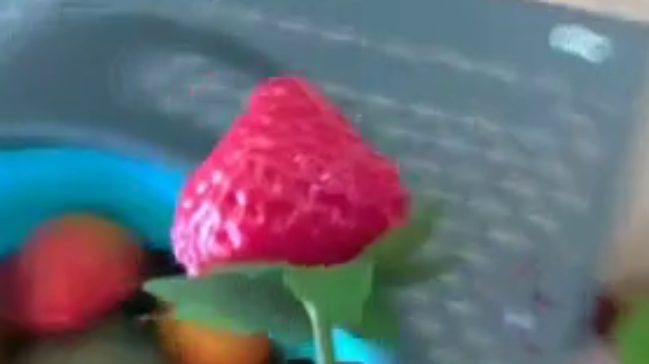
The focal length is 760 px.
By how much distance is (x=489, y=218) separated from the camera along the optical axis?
234 millimetres

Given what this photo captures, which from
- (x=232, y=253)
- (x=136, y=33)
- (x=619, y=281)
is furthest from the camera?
(x=619, y=281)

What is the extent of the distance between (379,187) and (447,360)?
143 mm

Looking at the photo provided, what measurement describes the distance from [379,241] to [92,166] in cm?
10.3

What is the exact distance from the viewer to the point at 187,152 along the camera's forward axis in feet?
0.53

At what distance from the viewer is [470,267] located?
0.23m

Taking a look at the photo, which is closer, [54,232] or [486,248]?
[54,232]

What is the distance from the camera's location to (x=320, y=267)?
0.10 m

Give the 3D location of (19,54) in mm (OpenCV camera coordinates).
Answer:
(-67, -28, 165)

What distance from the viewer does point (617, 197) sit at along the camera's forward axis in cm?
23.3

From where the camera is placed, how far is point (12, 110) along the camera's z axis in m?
0.16

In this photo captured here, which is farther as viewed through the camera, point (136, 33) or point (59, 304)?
point (59, 304)

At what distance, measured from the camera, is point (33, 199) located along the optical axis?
195mm

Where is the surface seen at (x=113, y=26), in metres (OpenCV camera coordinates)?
(-0.046, -0.033, 0.164)

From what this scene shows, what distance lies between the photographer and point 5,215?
19.8cm

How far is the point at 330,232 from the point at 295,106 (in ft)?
0.07

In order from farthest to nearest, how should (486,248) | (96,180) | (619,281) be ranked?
1. (619,281)
2. (486,248)
3. (96,180)

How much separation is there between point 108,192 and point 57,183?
1.3cm

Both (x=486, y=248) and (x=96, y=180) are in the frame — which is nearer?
(x=96, y=180)

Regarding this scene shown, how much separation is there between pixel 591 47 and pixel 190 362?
14.9cm

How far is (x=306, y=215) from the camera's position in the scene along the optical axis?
0.312ft

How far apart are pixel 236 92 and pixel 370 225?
71 millimetres

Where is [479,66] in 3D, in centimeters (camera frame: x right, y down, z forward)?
(4.5, -3.4, 23.6)
